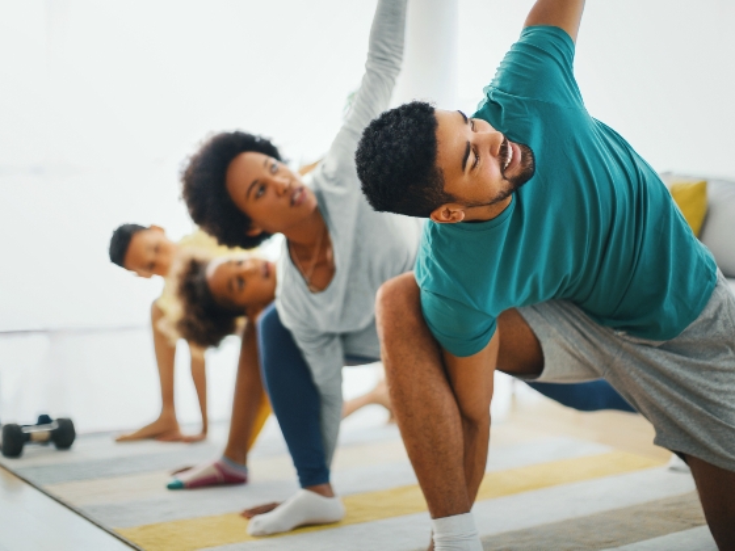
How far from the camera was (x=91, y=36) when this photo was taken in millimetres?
4976

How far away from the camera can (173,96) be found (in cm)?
522

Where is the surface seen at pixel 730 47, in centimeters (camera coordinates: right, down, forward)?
(164, -103, 389)

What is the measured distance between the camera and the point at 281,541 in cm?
179

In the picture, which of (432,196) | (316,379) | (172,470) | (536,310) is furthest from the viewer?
(172,470)

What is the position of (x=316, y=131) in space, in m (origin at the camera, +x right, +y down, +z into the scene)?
(-0.30, -0.85, 5.09)

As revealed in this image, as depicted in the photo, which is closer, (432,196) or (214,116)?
(432,196)

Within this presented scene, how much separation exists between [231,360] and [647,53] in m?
2.54

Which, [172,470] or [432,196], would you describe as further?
[172,470]

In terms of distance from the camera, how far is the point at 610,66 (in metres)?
4.00

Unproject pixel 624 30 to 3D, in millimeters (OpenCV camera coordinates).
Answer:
(1191, -1137, 3988)

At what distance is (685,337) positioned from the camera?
5.06ft

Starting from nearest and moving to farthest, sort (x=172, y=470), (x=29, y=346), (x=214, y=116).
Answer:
(x=172, y=470)
(x=29, y=346)
(x=214, y=116)

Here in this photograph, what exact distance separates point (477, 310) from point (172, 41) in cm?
421

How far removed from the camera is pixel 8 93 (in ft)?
15.8

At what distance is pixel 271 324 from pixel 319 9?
146 inches

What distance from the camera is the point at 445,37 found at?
3749mm

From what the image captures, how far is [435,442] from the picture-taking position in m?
1.46

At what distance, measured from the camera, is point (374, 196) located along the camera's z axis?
1380 millimetres

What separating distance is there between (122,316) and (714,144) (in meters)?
3.31

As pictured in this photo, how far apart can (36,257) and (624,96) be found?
3328 mm

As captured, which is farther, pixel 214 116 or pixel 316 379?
pixel 214 116

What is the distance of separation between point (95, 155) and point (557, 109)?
4.06 m
